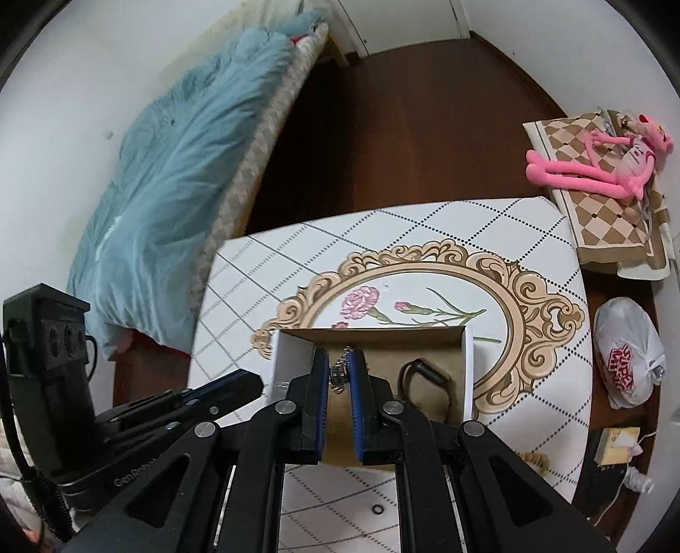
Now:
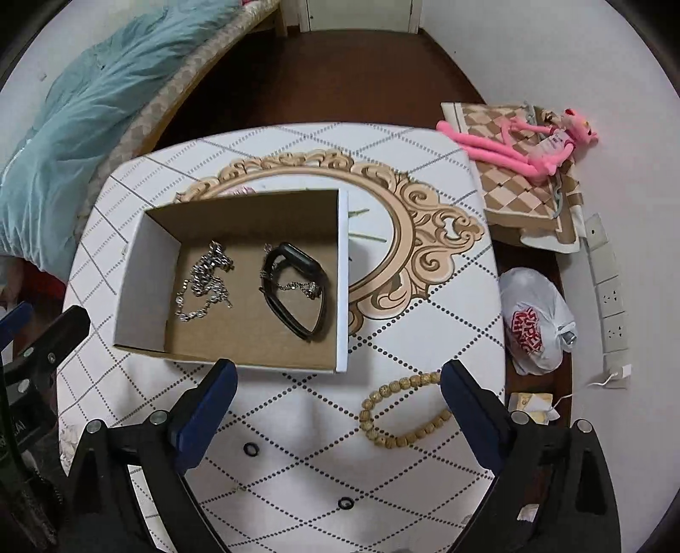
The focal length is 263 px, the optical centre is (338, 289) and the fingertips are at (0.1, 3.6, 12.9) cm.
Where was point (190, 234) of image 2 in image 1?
[326, 340]
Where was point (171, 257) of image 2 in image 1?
[309, 358]
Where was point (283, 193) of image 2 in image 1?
[417, 331]
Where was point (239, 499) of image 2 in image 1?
[358, 542]
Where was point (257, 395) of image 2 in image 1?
[388, 472]
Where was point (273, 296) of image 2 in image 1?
[407, 400]
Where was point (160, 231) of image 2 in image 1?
[296, 342]
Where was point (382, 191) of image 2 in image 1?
[496, 286]
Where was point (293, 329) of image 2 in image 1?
[431, 434]
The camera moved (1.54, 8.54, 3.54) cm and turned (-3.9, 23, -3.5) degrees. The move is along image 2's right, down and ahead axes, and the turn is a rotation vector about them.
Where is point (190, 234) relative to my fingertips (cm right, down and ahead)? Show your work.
Same point in image 1: (326, 340)
Lens distortion: too large to triangulate
Estimated depth ≈ 22.0 cm
Right of the camera ≈ -14.2 cm
Down from the camera ≈ -5.3 cm
Offset = (right, down, depth) − fingertips = (-14.2, -5.3, 22.0) − (0.1, 3.6, 12.9) = (-14.3, -8.9, 9.1) cm
Between the fingers? no
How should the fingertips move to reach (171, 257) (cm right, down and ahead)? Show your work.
Same point in image 1: (309, 358)
Lens distortion: too large to triangulate
Estimated depth ≈ 22.2 cm
Right of the camera ≈ -16.6 cm
Down from the camera ≈ -3.1 cm
Offset = (right, down, depth) − fingertips = (-16.6, -3.1, 22.2) − (0.1, 3.6, 12.9) = (-16.7, -6.7, 9.3) cm
Between the fingers? no
